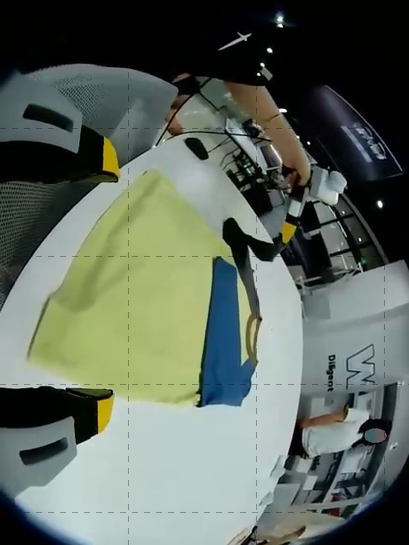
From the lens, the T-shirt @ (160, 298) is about 24.4 cm away.
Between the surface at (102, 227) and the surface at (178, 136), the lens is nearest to the surface at (102, 227).
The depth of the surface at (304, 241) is 275.0 cm.
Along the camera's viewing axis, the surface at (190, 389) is 23.8 cm out.
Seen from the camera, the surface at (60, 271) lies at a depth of 15.2 cm.
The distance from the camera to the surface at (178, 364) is 23.7 cm.
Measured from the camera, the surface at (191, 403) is 23.1 cm away.
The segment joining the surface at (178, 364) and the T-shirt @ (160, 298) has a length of 9.7 cm.
